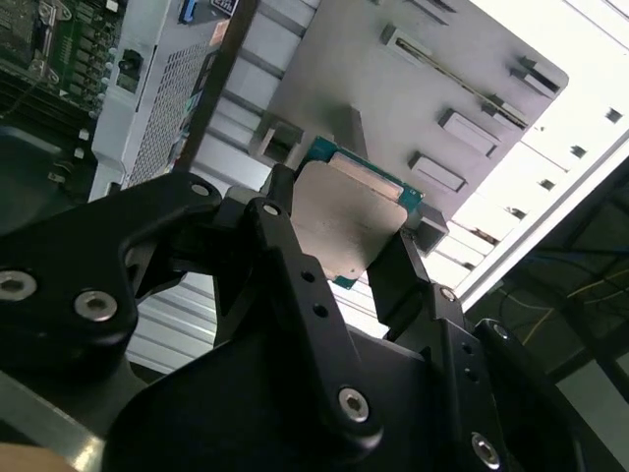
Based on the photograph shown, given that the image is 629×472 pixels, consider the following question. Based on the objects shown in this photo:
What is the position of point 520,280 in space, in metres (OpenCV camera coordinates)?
(0.769, 0.173, 1.433)

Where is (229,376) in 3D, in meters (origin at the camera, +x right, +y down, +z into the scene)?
(-0.014, 0.024, 0.066)

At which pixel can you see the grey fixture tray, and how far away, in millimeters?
(442, 80), 338 millimeters

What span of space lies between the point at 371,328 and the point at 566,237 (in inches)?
44.35

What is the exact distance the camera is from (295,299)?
0.077 metres

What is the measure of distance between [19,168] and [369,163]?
1.094 feet

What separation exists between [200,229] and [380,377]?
0.056 m

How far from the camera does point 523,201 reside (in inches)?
15.84

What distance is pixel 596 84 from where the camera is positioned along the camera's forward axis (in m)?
0.340

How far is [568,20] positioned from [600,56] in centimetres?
4.7

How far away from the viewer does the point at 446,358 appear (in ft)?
0.285

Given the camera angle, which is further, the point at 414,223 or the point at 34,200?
the point at 414,223

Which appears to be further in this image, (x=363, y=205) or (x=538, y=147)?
(x=538, y=147)

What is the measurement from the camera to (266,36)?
0.329 metres

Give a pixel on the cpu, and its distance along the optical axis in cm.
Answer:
[356, 196], 13.7 cm

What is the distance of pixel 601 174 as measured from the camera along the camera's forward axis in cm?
38.2

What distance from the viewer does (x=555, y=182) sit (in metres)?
0.390

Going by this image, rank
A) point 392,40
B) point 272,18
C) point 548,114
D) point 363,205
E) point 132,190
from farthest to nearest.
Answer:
1. point 548,114
2. point 272,18
3. point 392,40
4. point 363,205
5. point 132,190

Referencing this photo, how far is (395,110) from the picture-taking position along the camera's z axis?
35.3 cm
